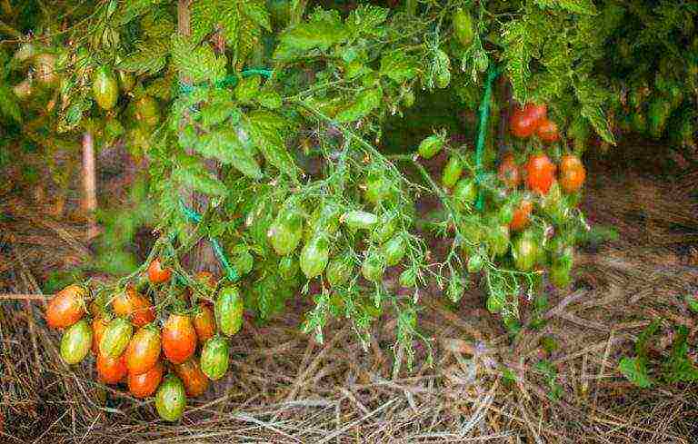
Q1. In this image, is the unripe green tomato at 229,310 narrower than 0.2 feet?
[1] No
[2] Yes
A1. 2

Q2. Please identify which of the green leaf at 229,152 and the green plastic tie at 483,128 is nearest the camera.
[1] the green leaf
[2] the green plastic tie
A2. 1

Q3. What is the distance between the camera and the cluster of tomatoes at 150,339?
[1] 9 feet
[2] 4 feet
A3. 2

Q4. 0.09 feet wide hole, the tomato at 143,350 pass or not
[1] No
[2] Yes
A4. 1

